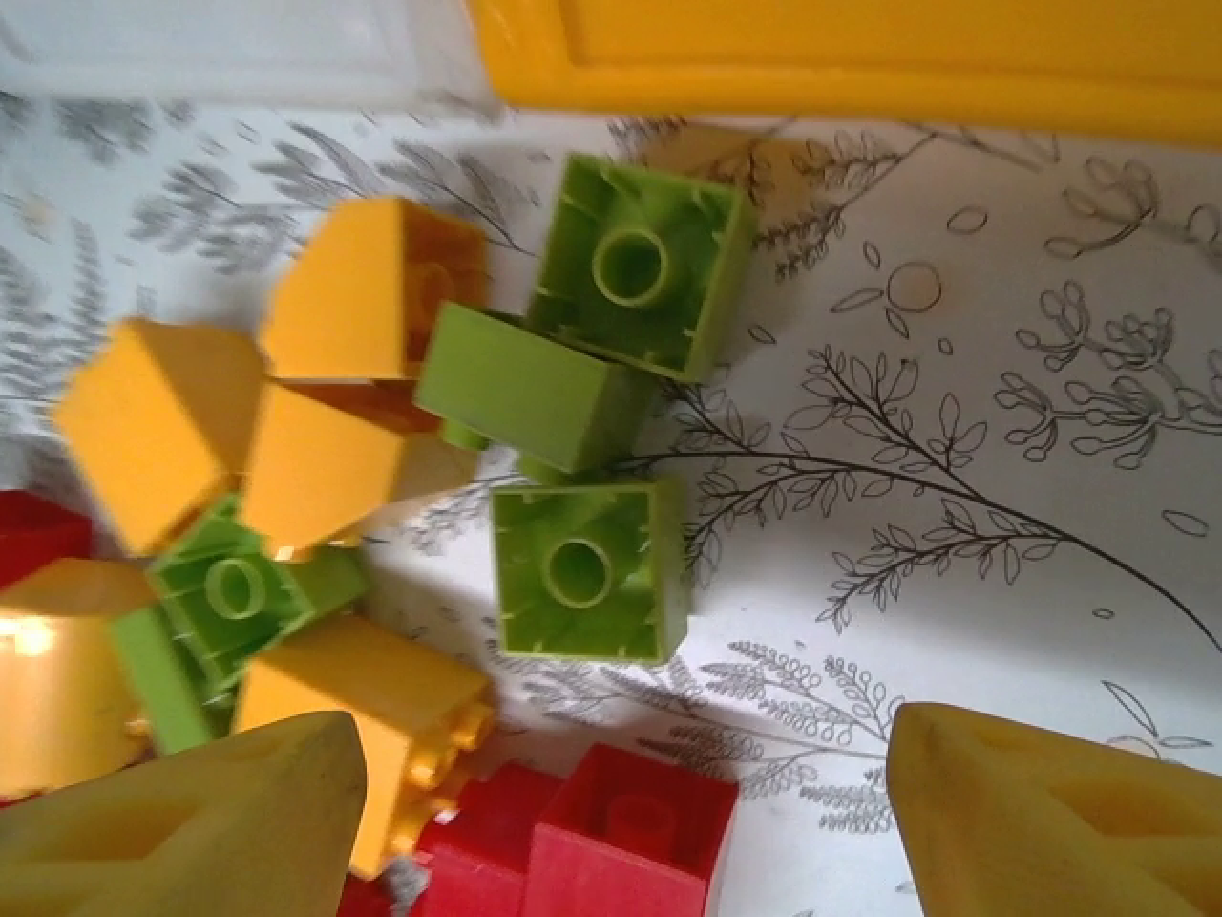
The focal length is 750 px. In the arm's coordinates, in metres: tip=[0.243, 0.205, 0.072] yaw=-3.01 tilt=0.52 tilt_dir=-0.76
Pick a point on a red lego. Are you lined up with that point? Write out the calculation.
Red lego: at (631, 839)
Where the gripper would land: (720, 624)
Error right in the picture ≈ -0.012 m
Error up in the picture ≈ -0.034 m
Picture right, in the arm's axes = (cos(yaw), sin(yaw)) = (cos(-3.01), sin(-3.01)) = (-0.991, -0.131)
Picture up, in the arm's axes = (-sin(yaw), cos(yaw)) = (0.131, -0.991)
Move = error right · picture right + error up · picture up = -0.012 · (-0.991, -0.131) + (-0.034) · (0.131, -0.991) = (0.007, 0.035) m
Target = tip + move = (0.243, 0.205) + (0.007, 0.035) = (0.250, 0.240) m
Length of the move = √(0.007² + 0.035²) = 0.036 m
Lined up (within 0.02 m)? 0.036 ≥ 0.02, so no
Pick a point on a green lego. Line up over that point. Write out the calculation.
Green lego: at (583, 568)
Where the gripper would land: (720, 624)
Error right in the picture ≈ -0.021 m
Error up in the picture ≈ 0.013 m
Picture right, in the arm's axes = (cos(yaw), sin(yaw)) = (cos(-3.01), sin(-3.01)) = (-0.991, -0.131)
Picture up, in the arm's axes = (-sin(yaw), cos(yaw)) = (0.131, -0.991)
Move = error right · picture right + error up · picture up = -0.021 · (-0.991, -0.131) + 0.013 · (0.131, -0.991) = (0.023, -0.010) m
Target = tip + move = (0.243, 0.205) + (0.023, -0.010) = (0.266, 0.195) m
Length of the move = √(0.023² + (-0.010)²) = 0.025 m
Lined up to begin with (within 0.02 m)? 0.025 ≥ 0.02, so no
